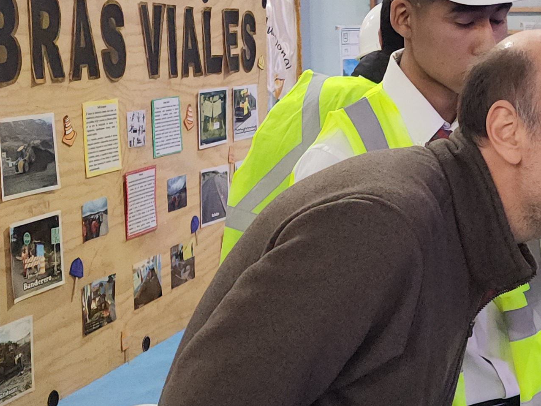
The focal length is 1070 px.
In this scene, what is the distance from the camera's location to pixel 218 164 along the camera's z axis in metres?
4.33

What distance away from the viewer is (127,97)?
142 inches

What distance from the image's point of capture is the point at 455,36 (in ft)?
6.24

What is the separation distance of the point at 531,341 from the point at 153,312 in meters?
2.31

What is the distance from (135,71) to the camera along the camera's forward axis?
3.67 m

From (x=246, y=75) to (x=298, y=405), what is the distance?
143 inches

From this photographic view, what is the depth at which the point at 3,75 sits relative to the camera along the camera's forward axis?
296 centimetres

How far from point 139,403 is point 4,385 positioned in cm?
211

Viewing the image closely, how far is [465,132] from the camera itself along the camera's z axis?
1.29 metres

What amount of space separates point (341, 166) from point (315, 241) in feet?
0.46

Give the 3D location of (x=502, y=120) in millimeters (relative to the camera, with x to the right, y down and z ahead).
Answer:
(275, -98, 1248)

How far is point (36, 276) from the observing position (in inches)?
124

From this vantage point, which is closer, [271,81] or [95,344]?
[95,344]

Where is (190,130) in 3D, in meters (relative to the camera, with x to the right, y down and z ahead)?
(-0.29, -0.27, 4.08)

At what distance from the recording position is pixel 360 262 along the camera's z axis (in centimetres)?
108

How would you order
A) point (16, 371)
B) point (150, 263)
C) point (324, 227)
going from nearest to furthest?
1. point (324, 227)
2. point (16, 371)
3. point (150, 263)

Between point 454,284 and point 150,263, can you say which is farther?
point 150,263

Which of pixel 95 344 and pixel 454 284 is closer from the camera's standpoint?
pixel 454 284

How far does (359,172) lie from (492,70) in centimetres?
24

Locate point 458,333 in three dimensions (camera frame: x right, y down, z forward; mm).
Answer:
(219, 153, 1234)

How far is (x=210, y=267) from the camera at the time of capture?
4.28 metres

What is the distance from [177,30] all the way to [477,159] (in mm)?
2867

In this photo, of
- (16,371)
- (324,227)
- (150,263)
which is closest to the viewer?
(324,227)
